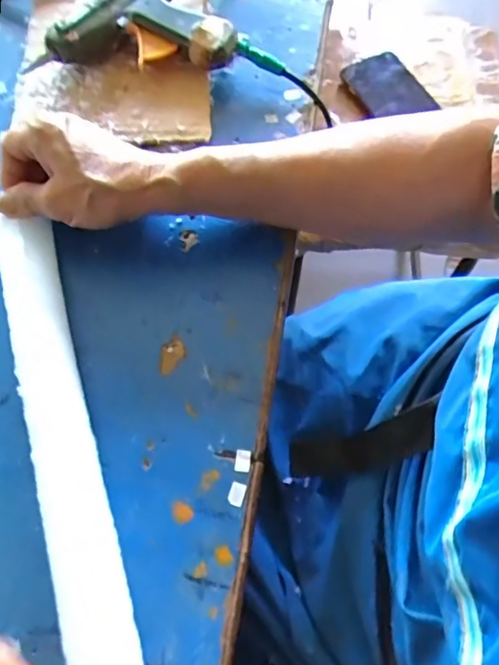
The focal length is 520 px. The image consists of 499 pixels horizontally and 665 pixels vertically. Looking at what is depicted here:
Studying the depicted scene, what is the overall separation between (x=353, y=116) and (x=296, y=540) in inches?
21.08

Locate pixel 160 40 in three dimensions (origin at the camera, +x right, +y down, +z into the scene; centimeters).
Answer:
(-6.7, -22.2, 39.6)

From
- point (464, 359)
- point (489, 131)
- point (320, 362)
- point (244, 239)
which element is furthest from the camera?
point (320, 362)

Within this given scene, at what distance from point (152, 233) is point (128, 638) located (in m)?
0.24

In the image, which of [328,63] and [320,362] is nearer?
[320,362]

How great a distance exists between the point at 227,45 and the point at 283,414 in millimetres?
281

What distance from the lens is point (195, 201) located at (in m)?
0.32

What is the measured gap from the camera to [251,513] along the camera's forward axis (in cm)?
29.8

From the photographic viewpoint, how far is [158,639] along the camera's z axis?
0.27 m

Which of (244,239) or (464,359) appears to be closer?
(464,359)

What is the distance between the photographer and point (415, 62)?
0.70 meters

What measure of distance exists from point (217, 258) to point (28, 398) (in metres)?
0.15

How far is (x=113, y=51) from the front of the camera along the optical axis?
0.41 metres

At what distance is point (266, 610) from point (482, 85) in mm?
662

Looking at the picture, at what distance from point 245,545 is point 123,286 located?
178 millimetres

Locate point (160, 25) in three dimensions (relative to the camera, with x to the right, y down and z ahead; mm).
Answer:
(-67, -231, 392)

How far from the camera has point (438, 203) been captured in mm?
292

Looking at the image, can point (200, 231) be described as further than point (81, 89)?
No

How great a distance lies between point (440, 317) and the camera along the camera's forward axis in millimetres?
392

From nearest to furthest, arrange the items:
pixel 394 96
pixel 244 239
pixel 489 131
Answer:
pixel 489 131, pixel 244 239, pixel 394 96

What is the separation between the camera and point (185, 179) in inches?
12.07

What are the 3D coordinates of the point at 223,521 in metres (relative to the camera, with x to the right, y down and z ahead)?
(-0.014, 0.106, 0.293)

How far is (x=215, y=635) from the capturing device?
272 mm
